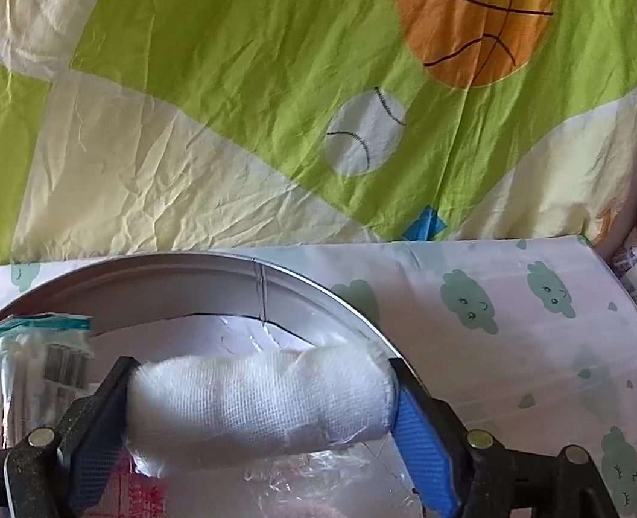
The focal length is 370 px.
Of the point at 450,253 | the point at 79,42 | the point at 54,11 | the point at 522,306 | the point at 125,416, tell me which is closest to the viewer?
the point at 125,416

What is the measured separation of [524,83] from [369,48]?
0.131m

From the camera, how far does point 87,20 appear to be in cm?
16.1

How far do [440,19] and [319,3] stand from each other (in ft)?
0.271

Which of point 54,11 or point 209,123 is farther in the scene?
point 209,123

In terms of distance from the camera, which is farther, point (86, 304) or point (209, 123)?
point (209, 123)

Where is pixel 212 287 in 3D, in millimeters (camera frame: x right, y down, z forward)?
(-65, 18, 220)

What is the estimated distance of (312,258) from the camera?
0.989 feet

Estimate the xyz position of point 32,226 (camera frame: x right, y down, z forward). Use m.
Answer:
(-0.261, -0.032, 0.267)

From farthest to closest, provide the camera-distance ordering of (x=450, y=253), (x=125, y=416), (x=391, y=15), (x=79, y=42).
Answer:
(x=450, y=253) > (x=391, y=15) > (x=79, y=42) > (x=125, y=416)

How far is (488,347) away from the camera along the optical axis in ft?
0.785

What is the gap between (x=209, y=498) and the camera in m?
0.144

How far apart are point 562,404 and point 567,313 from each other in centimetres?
9.2

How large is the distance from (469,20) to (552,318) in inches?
9.12

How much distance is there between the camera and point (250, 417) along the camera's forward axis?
8.8 centimetres

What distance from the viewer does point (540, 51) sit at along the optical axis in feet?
0.716

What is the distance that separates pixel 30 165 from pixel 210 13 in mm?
185

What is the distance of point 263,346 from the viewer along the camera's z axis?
223mm

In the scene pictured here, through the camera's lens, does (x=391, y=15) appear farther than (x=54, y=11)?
Yes

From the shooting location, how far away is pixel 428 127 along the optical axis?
26.1cm

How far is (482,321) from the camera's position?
257 millimetres

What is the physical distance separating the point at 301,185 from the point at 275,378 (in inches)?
8.25

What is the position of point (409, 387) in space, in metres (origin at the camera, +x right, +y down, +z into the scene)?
(0.026, 0.035, 0.096)
